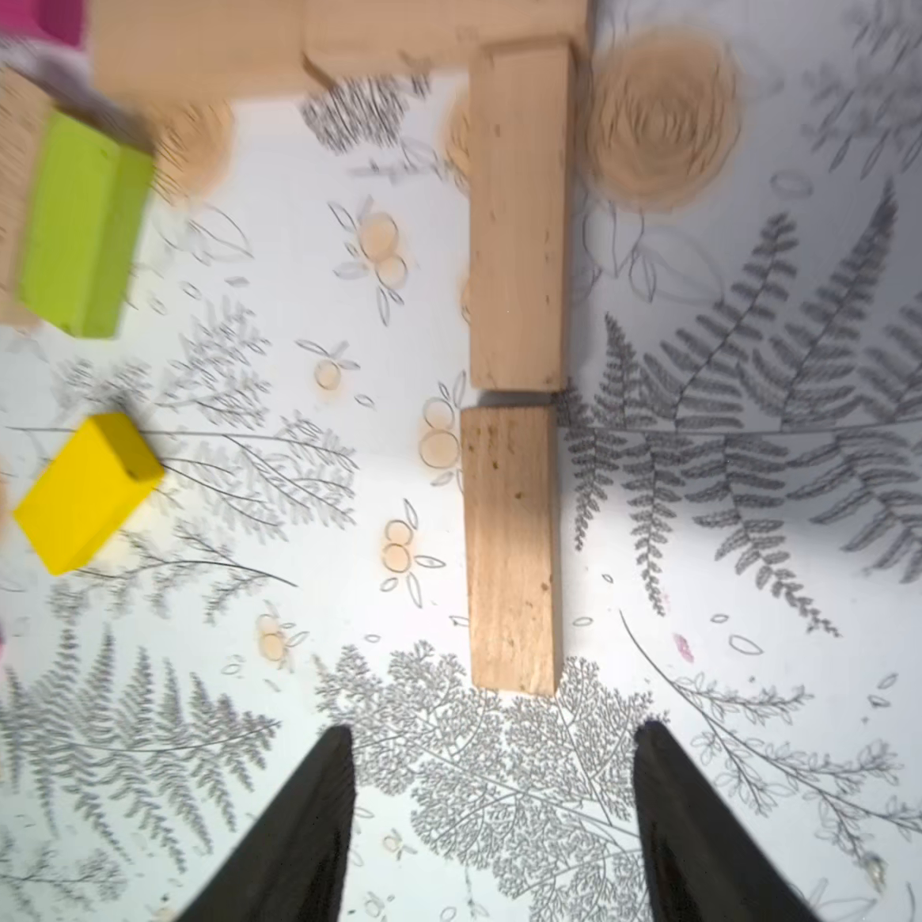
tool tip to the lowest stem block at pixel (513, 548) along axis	5.6 centimeters
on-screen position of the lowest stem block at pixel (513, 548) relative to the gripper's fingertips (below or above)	above
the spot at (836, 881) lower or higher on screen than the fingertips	lower
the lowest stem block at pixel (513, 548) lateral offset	right: 0.6 centimeters
